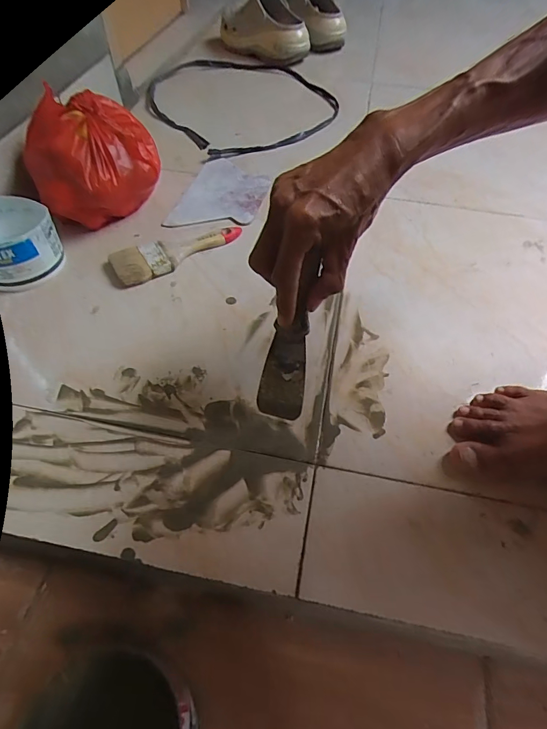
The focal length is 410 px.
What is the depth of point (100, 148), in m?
0.528
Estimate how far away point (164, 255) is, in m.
0.573
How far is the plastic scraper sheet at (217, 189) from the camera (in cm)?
68.7
